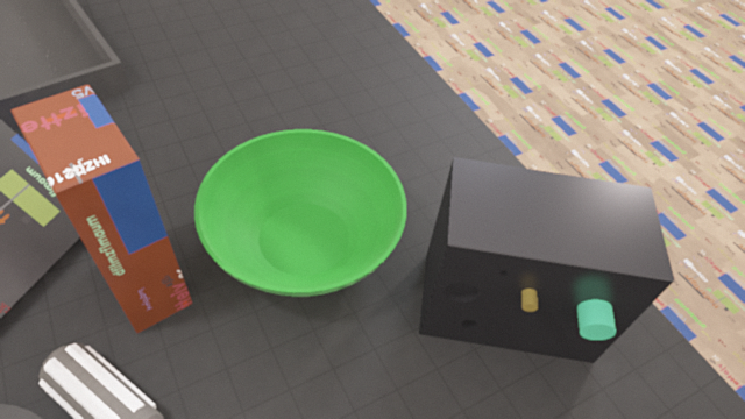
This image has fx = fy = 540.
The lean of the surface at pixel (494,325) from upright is 0 degrees.
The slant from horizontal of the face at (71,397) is 52 degrees.
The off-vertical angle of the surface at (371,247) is 45 degrees.
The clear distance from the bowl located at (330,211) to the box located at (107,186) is 0.6 inches.
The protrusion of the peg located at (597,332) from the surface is 0.5 inches.
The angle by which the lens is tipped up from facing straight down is 39 degrees.
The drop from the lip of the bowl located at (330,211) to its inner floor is 1.5 inches.
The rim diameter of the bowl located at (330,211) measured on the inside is 4.7 inches.
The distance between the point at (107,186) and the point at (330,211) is 6.4 inches.
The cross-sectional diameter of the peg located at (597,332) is 0.6 inches.
